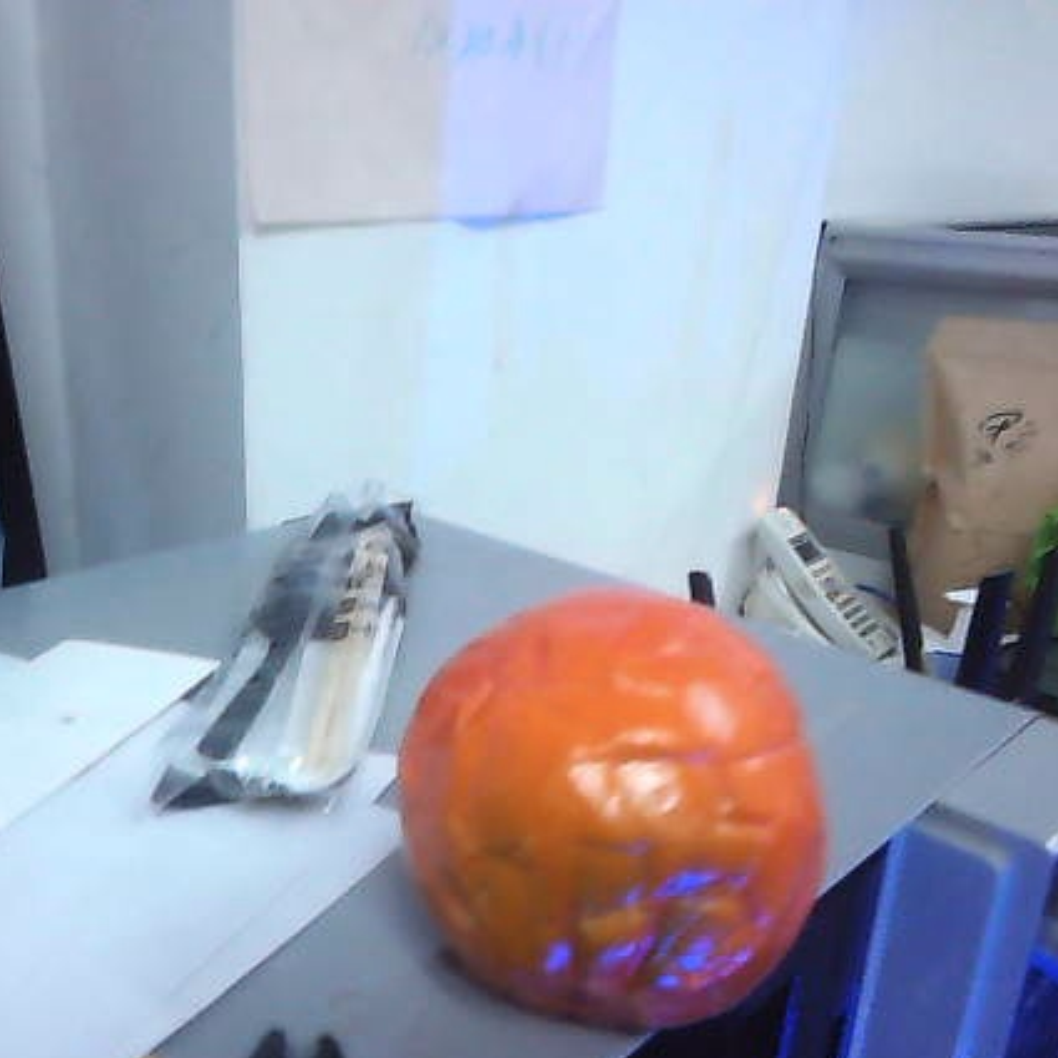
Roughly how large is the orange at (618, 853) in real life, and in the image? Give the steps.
Physical span ≈ 7.4 cm
Endpoints: (575, 596), (647, 1026)
Apparent span = √((647 − 575)² + (1026 − 596)²) = 436 px
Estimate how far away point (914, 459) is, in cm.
108.3
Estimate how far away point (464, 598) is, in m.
0.41
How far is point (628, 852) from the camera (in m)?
0.17
